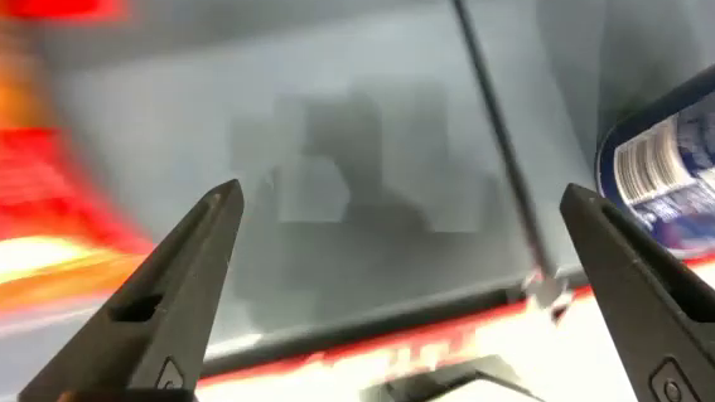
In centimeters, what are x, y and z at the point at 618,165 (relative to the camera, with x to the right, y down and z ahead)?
(10.4, -1.4, 16.0)

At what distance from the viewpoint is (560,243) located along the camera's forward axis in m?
0.166

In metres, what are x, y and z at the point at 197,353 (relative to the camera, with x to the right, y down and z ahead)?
(-0.037, 0.035, 0.095)

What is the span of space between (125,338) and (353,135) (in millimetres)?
126

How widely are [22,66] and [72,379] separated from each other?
0.594 feet

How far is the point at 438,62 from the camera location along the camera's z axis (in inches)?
7.49

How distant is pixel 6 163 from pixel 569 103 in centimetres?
22.1

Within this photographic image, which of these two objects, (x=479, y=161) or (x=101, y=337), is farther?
(x=479, y=161)

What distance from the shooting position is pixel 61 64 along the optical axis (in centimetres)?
19.2

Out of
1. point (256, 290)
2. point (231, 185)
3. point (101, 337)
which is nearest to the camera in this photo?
point (101, 337)

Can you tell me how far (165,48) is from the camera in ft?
0.636

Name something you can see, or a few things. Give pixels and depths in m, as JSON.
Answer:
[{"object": "blue can", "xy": [704, 158], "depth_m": 0.121}, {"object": "bare shelf board", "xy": [348, 145], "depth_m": 0.181}, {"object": "red bag", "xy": [34, 197], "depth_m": 0.148}]

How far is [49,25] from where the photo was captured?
0.197 meters

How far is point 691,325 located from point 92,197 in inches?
7.93

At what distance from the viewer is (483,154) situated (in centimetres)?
17.9

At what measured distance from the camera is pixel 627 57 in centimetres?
19.0

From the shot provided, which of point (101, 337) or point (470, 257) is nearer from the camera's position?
point (101, 337)

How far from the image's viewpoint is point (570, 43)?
19.2cm
